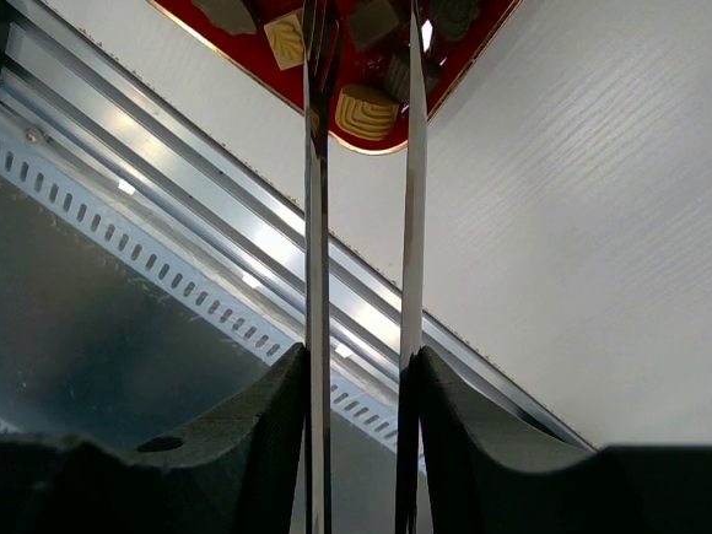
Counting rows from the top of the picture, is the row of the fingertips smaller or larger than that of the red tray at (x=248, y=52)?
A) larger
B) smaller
A
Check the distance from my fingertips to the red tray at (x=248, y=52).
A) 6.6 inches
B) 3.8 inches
A
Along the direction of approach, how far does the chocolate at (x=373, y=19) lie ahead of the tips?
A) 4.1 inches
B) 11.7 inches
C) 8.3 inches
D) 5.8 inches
D
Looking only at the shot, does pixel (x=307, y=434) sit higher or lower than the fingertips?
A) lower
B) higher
A
